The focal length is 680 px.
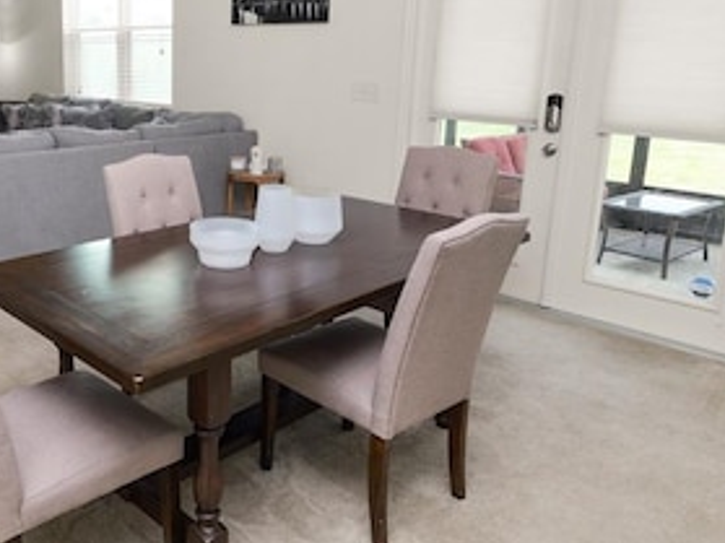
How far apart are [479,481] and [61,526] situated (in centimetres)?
131

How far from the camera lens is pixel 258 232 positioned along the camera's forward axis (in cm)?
212

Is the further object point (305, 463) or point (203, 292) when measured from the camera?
point (305, 463)

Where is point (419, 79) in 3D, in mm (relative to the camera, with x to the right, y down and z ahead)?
(283, -1105, 4002)

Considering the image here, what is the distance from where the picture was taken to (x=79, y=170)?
358 cm

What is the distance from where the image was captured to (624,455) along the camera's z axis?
268 cm

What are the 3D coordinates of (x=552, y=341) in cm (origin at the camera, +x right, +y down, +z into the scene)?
(81, 30, 357)

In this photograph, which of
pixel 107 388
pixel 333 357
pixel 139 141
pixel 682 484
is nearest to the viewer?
pixel 107 388

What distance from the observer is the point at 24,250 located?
350cm

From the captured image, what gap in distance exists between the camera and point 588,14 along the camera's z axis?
346cm

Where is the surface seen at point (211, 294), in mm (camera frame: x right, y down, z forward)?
(-410, 62, 1785)

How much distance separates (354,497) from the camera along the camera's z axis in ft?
7.34

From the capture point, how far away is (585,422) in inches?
113

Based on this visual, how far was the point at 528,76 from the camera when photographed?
147 inches

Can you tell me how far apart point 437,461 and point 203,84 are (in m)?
3.46

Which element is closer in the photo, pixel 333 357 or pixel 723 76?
pixel 333 357

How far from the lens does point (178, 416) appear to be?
251 cm

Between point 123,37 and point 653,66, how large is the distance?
13.4 ft

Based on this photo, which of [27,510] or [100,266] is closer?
[27,510]

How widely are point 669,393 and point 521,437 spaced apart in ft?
2.61

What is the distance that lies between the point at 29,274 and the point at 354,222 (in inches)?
49.1

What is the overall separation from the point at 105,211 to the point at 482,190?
83.7 inches

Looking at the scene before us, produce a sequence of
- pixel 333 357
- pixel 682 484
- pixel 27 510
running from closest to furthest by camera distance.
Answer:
pixel 27 510
pixel 333 357
pixel 682 484
